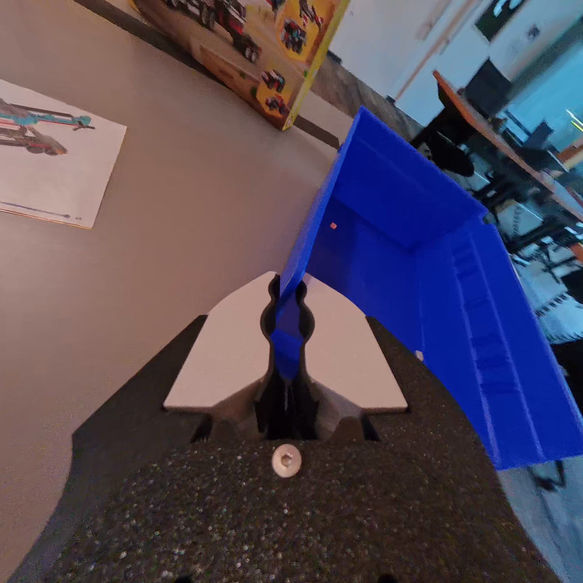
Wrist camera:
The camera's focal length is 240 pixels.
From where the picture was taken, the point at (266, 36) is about 30.2 centimeters away.
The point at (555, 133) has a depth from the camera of 385.2 centimeters.
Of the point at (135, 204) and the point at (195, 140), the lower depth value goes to the point at (135, 204).
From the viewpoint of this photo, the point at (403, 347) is 8.3 centimeters away.
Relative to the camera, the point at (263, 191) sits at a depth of 28.5 centimeters.
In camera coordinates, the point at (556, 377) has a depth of 17.8 centimeters.
